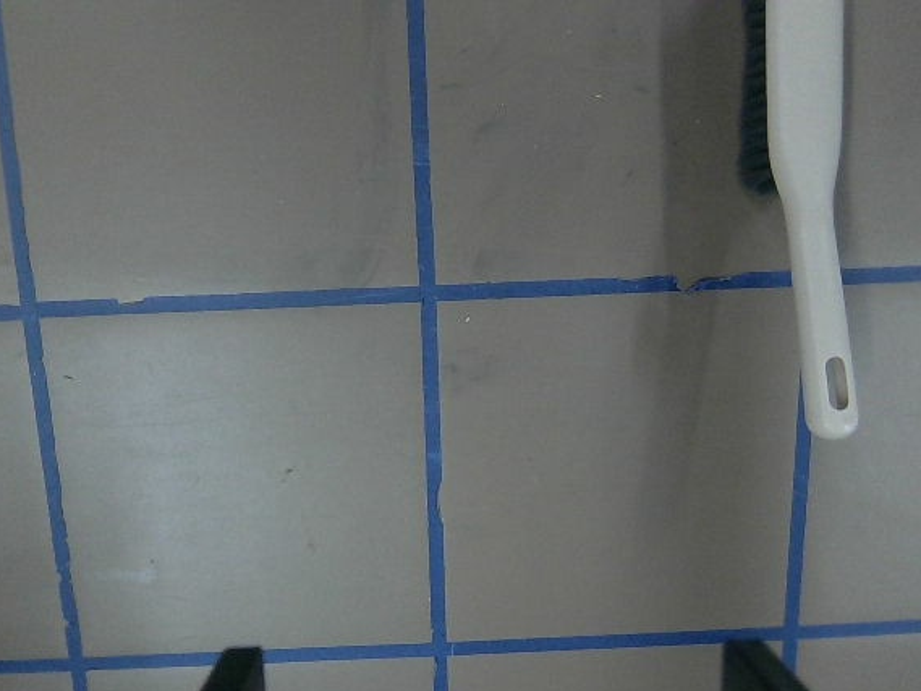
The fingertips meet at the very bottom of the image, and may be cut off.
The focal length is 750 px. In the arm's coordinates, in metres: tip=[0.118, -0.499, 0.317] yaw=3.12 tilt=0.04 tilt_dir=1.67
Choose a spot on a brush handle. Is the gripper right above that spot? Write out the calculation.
Brush handle: pixel (803, 28)
Where the gripper would land: (452, 415)
Error right in the picture ≈ 0.184 m
Error up in the picture ≈ 0.211 m
Picture right, in the arm's axes = (cos(yaw), sin(yaw)) = (cos(3.12), sin(3.12)) = (-1.000, 0.022)
Picture up, in the arm's axes = (-sin(yaw), cos(yaw)) = (-0.022, -1.000)
Move = error right * picture right + error up * picture up = 0.184 * (-1.000, 0.022) + 0.211 * (-0.022, -1.000) = (-0.189, -0.207) m
Target = tip + move = (0.118, -0.499) + (-0.189, -0.207) = (-0.071, -0.706) m
Distance to move = sqrt((-0.189)^2 + (-0.207)^2) = 0.280 m
Lined up (within 0.02 m)? 0.280 >= 0.02, so no
